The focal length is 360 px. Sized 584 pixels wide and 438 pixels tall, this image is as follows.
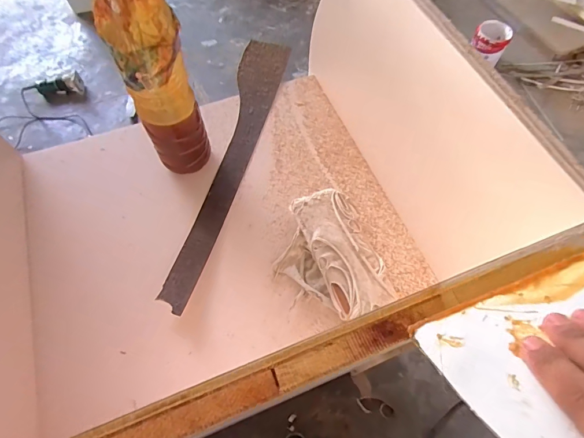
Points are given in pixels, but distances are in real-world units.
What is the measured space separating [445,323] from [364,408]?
118.8 cm

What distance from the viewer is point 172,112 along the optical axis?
1.560ft

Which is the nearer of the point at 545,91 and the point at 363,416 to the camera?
the point at 363,416

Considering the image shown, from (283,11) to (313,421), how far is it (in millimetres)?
2382

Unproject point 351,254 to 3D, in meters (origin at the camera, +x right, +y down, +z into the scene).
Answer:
(0.081, 0.049, 0.493)

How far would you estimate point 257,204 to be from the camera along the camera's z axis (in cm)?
57.7

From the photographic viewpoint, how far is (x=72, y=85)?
6.653 feet

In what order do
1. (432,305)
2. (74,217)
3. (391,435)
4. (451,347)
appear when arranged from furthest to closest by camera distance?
(391,435) → (74,217) → (432,305) → (451,347)

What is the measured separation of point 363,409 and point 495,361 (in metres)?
1.197

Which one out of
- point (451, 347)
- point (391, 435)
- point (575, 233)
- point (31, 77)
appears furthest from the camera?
point (31, 77)

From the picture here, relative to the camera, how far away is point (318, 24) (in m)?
0.628

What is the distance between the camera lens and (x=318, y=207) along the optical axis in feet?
1.756

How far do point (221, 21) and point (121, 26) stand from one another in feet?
7.525

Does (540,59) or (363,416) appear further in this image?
(540,59)

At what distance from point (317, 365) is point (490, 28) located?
91.32 inches

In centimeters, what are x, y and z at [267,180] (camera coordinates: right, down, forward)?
(-4.1, -6.4, 59.9)

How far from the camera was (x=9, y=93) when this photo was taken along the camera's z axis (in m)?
2.155

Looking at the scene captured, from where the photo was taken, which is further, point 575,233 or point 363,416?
point 363,416

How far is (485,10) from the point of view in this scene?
2.342 m

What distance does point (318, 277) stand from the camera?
519 millimetres

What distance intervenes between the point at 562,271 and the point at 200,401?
0.244 meters

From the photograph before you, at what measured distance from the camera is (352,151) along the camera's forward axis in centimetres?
62.8

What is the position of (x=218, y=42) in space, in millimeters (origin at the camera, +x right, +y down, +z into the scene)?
(-461, -1104, 2252)
